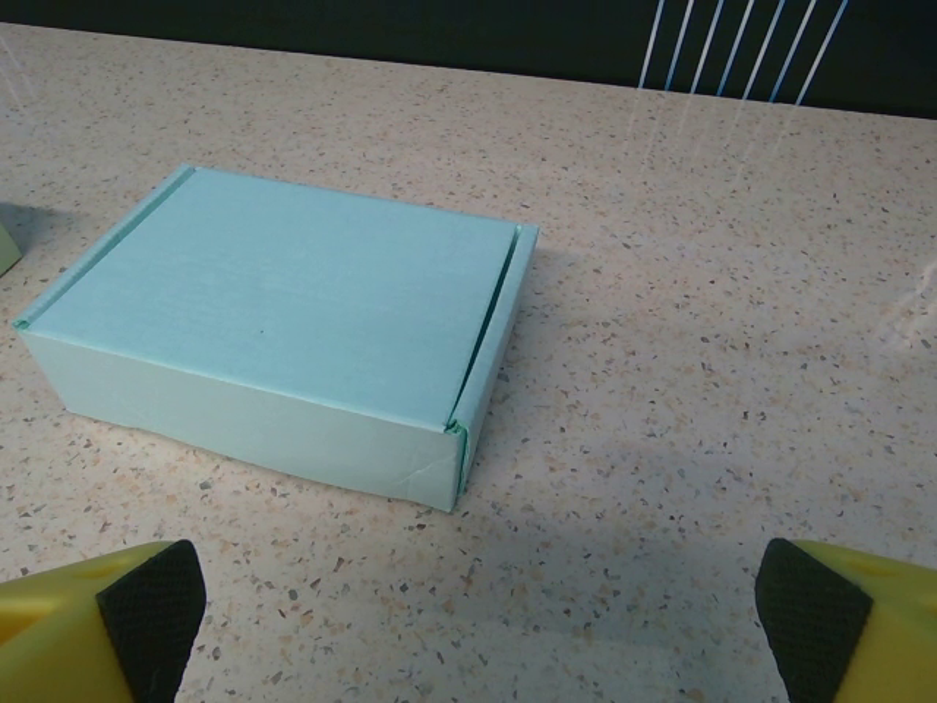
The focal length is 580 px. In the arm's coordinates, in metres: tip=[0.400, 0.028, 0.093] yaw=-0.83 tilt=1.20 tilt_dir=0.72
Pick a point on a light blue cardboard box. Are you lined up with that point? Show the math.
Light blue cardboard box: pixel (300, 330)
Going straight down, the gripper lands at: (462, 693)
Gap right in the image ≈ -0.054 m
Gap up in the image ≈ 0.093 m
Image right, in the arm's axes = (cos(yaw), sin(yaw)) = (cos(-0.83), sin(-0.83)) = (0.675, -0.738)
Image up, in the arm's axes = (-sin(yaw), cos(yaw)) = (0.738, 0.675)
Move = gap right × image right + gap up × image up = -0.054 × (0.675, -0.738) + 0.093 × (0.738, 0.675) = (0.032, 0.103) m
Goal = tip + move = (0.400, 0.028) + (0.032, 0.103) = (0.432, 0.131) m
Distance to move = √(0.032² + 0.103²) = 0.108 m
Lined up (within 0.02 m)? 0.108 ≥ 0.02, so no
